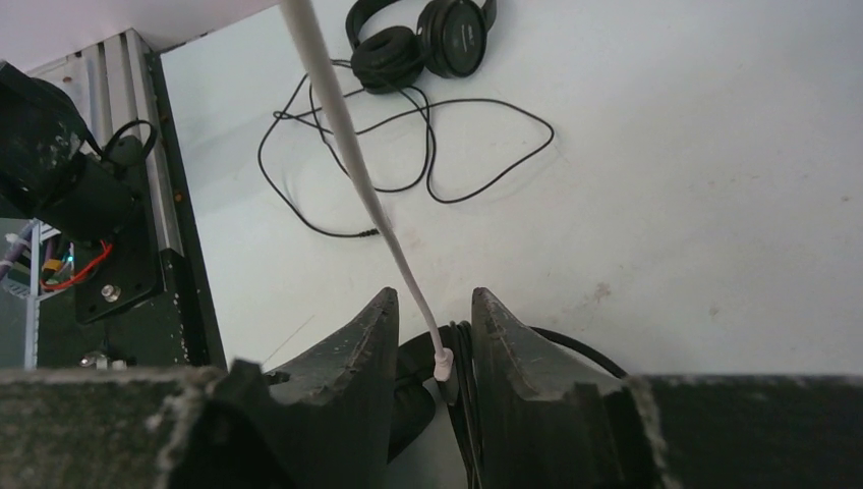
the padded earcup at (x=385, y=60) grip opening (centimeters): 6.3
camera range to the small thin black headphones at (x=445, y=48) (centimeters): 38.3
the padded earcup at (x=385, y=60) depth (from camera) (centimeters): 39.0
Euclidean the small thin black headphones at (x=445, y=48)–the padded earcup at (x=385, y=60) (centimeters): 5.5
